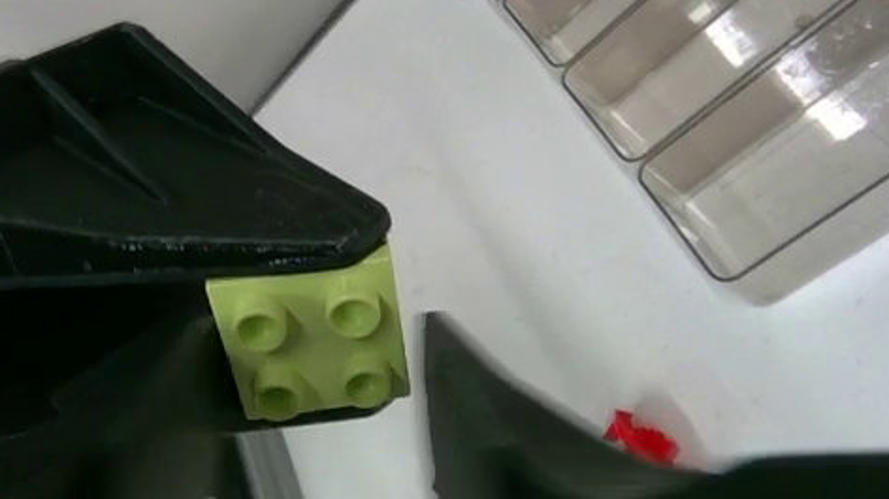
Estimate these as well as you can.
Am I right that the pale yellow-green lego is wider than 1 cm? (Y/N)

Y

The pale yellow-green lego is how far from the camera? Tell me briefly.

From the lens, the pale yellow-green lego is about 13.1 cm away.

